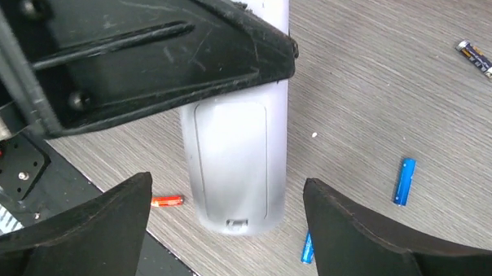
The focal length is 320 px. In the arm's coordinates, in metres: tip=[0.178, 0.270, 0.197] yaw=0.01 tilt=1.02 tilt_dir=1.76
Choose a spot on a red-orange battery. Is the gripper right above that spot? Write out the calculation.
Red-orange battery: pixel (158, 201)
Going straight down, the gripper lands at: (226, 183)
Gap right in the image ≈ -0.130 m
Gap up in the image ≈ -0.020 m
Image right, in the arm's axes = (cos(yaw), sin(yaw)) = (cos(0.01), sin(0.01)) = (1.000, 0.010)
Image up, in the arm's axes = (-sin(yaw), cos(yaw)) = (-0.010, 1.000)
Move = gap right × image right + gap up × image up = -0.130 × (1.000, 0.010) + (-0.020) × (-0.010, 1.000) = (-0.130, -0.021) m
Goal = tip + move = (0.178, 0.270) + (-0.130, -0.021) = (0.048, 0.249) m
Length of the move = √((-0.130)² + (-0.021)²) = 0.132 m
Lined up (within 0.02 m)? 0.132 ≥ 0.02, so no
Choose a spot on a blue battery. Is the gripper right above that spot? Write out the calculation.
Blue battery: pixel (409, 163)
Going straight down, the gripper lands at: (226, 183)
Gap right in the image ≈ 0.117 m
Gap up in the image ≈ 0.019 m
Image right, in the arm's axes = (cos(yaw), sin(yaw)) = (cos(0.01), sin(0.01)) = (1.000, 0.010)
Image up, in the arm's axes = (-sin(yaw), cos(yaw)) = (-0.010, 1.000)
Move = gap right × image right + gap up × image up = 0.117 × (1.000, 0.010) + 0.019 × (-0.010, 1.000) = (0.117, 0.020) m
Goal = tip + move = (0.178, 0.270) + (0.117, 0.020) = (0.295, 0.290) m
Length of the move = √(0.117² + 0.020²) = 0.119 m
Lined up (within 0.02 m)? 0.119 ≥ 0.02, so no
